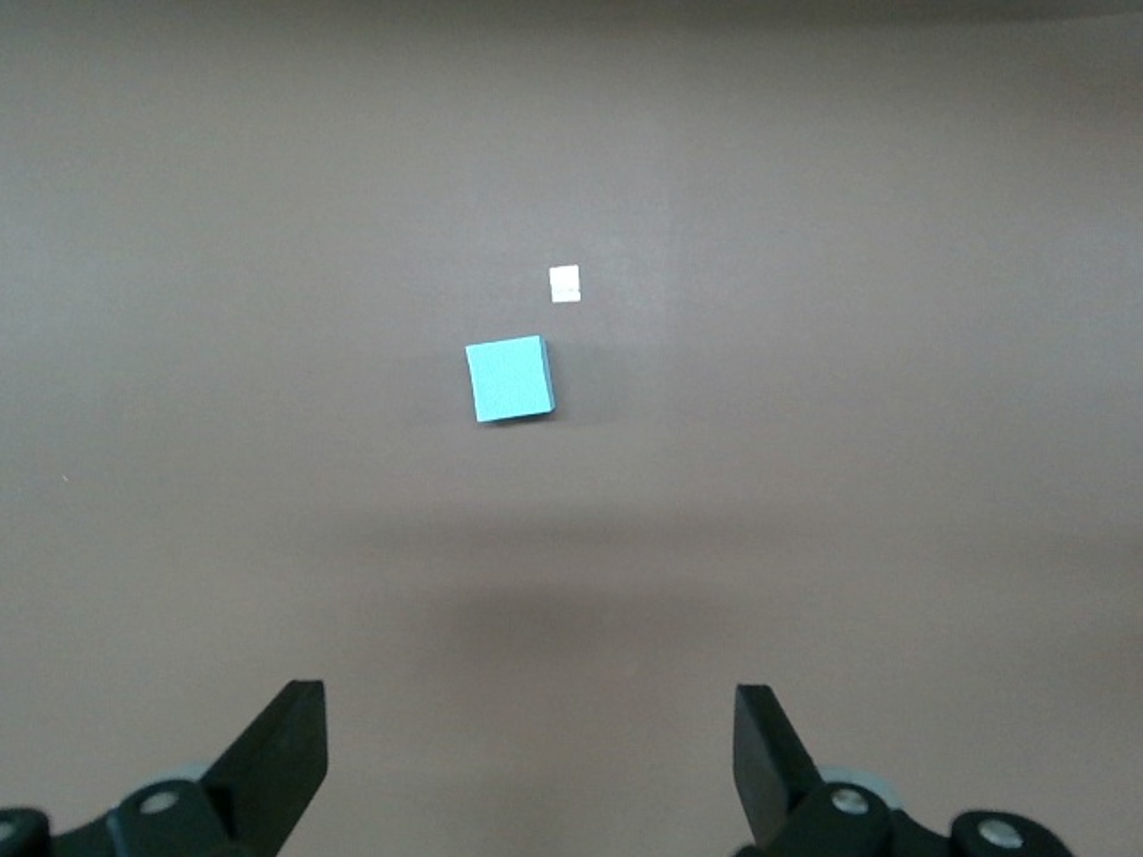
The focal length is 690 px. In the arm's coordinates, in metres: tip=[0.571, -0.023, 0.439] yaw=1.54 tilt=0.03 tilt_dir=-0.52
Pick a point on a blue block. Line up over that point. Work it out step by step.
Blue block: at (509, 374)
Spot straight below the gripper: (573, 447)
Offset right in the image ≈ -0.047 m
Offset up in the image ≈ 0.067 m
Image right, in the arm's axes = (cos(yaw), sin(yaw)) = (cos(1.54), sin(1.54)) = (0.031, 1.000)
Image up, in the arm's axes = (-sin(yaw), cos(yaw)) = (-1.000, 0.031)
Move = offset right × image right + offset up × image up = -0.047 × (0.031, 1.000) + 0.067 × (-1.000, 0.031) = (-0.068, -0.045) m
Target = tip + move = (0.571, -0.023) + (-0.068, -0.045) = (0.503, -0.068) m
Distance to move = √((-0.068)² + (-0.045)²) = 0.082 m
Already lined up (within 0.02 m)? 0.082 ≥ 0.02, so no
